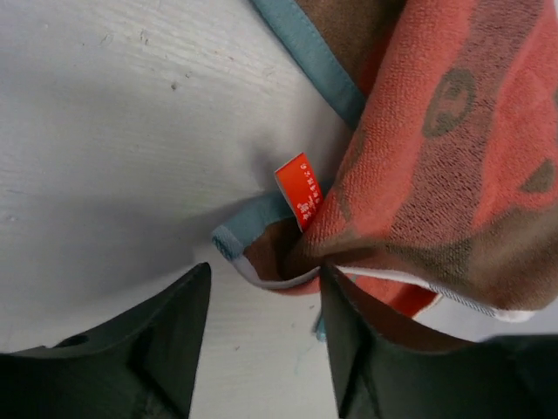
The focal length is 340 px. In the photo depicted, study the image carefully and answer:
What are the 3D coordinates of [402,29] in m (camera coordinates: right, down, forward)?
(0.047, -0.073, 0.135)

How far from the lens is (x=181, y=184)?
14.0 centimetres

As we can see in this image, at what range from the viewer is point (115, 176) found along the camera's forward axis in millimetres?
127

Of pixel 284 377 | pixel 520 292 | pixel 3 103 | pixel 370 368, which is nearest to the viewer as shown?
pixel 370 368

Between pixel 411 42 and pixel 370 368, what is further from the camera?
pixel 411 42

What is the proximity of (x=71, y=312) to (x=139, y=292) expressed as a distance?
2.6 centimetres

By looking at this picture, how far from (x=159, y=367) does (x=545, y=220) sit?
0.21m

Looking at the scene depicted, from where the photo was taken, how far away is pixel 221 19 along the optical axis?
0.13m

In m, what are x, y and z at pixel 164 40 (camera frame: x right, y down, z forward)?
(-0.043, -0.061, 0.119)

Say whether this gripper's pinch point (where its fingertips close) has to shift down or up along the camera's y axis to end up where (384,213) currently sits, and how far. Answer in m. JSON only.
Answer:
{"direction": "up", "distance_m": 0.024}

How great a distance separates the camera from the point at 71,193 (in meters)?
0.12

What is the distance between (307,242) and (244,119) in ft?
0.20

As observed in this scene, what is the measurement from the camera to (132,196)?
13.2cm

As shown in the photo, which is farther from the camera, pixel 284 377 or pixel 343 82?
pixel 284 377

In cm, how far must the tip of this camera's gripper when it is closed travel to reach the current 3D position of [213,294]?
3.7

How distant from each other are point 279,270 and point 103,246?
7.4 centimetres

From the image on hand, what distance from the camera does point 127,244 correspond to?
0.453ft

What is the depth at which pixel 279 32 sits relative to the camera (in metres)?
0.14

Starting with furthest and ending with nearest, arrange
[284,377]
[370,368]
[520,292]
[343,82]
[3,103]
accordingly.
[284,377], [520,292], [343,82], [3,103], [370,368]

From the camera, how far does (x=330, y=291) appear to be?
12.7 cm

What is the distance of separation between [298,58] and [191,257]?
9.9 cm

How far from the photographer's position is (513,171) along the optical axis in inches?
7.44

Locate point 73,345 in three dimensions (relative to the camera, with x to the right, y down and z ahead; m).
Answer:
(-0.043, 0.027, 0.069)

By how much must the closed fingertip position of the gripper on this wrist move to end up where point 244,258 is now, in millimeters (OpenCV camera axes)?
(-9, -5, -5)

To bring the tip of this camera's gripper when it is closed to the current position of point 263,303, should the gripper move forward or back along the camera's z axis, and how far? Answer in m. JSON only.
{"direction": "forward", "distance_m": 0.037}

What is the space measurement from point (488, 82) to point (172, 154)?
0.511 ft
